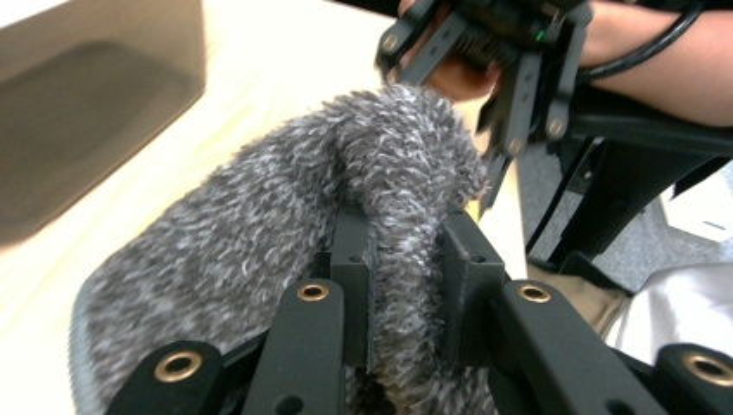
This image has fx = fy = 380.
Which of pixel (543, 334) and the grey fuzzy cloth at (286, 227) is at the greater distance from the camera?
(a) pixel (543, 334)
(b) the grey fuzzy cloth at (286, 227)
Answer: b
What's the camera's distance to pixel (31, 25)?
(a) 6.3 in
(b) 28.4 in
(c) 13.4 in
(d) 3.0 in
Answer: a
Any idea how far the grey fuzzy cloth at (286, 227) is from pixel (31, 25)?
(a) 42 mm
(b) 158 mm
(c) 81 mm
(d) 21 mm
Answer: b
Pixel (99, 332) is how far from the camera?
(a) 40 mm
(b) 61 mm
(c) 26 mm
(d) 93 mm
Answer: d
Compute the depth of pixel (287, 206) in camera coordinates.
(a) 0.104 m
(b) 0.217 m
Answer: a
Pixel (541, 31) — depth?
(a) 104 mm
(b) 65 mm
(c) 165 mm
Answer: c
